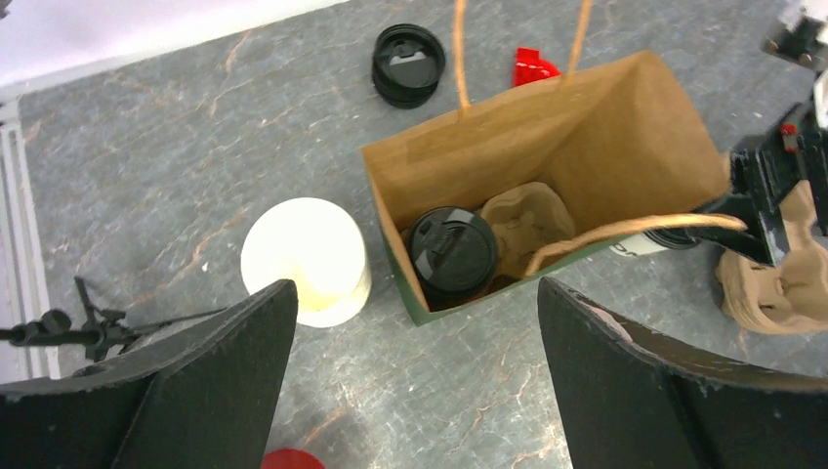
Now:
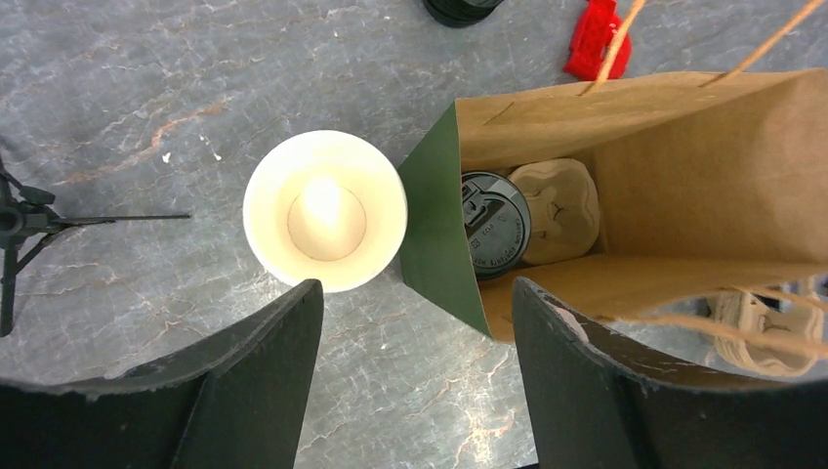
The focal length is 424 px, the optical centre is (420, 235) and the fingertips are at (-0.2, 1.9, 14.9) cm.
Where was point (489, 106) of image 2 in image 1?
[393, 148]
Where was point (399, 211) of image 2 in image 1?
[363, 254]
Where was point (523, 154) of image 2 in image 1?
[479, 186]
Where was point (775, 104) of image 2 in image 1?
[634, 85]
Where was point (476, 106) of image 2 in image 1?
[382, 150]
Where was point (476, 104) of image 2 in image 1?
[379, 148]
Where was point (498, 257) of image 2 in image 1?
[472, 274]
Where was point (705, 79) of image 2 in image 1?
[554, 84]
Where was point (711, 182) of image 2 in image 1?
[625, 160]
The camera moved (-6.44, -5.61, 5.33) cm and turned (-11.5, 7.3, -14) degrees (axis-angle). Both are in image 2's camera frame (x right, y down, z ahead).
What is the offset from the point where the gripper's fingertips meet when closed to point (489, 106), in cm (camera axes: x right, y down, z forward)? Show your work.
Match in image 1: (393, 148)
Lens distortion: small
Corrected for the turn = (393, 148) rotated by (11.5, -7.3, 14) degrees = (370, 42)
Shift in x = 370 - 489 = -119 px
Pixels from centre = 370 - 420 = -50 px
Depth = (focal length · move right - pixels from centre · move ahead) / shift = (424 · (-6.44) - (-50) · 5.33) / (-119) = (-2730.56 - (-266.5)) / (-119) = -2464.06 / (-119) = 20.7 cm
Right of the camera = (x - centre x) · depth / focal length = (489 - 420) · 20.7 / 424 = 3.4 cm
Down from the camera = (y - centre y) · depth / focal length = (106 - 235) · 20.7 / 424 = -6.3 cm
From the fingertips = (right, down, depth) - fingertips = (3.4, -6.3, 20.7) - (-0.2, 1.9, 14.9) = (3.6, -8.2, 5.8) cm
Between the fingers? no
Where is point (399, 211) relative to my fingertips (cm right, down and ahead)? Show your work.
Match in image 1: (363, 254)
Lens distortion: small
Corrected for the turn = (363, 254) rotated by (11.5, -7.3, 14) degrees = (313, 147)
Shift in x = 313 - 399 = -86 px
Pixels from centre = 313 - 420 = -107 px
Depth = (focal length · move right - pixels from centre · move ahead) / shift = (424 · (-6.44) - (-107) · 5.33) / (-86) = (-2730.56 - (-570.31)) / (-86) = -2160.25 / (-86) = 25.1 cm
Right of the camera = (x - centre x) · depth / focal length = (399 - 420) · 25.1 / 424 = -1.2 cm
Down from the camera = (y - centre y) · depth / focal length = (211 - 235) · 25.1 / 424 = -1.4 cm
From the fingertips = (right, down, depth) - fingertips = (-1.2, -1.4, 25.1) - (-0.2, 1.9, 14.9) = (-1.0, -3.3, 10.2) cm
Between the fingers? no
